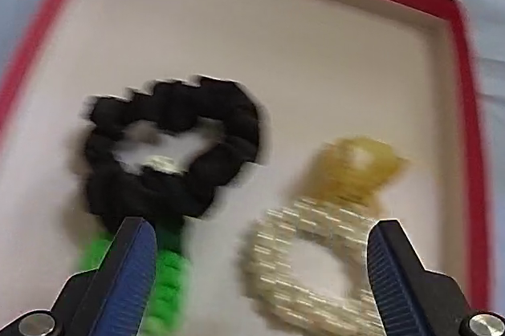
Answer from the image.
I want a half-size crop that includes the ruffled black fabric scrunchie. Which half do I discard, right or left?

right

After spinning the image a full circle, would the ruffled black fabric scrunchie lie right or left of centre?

left

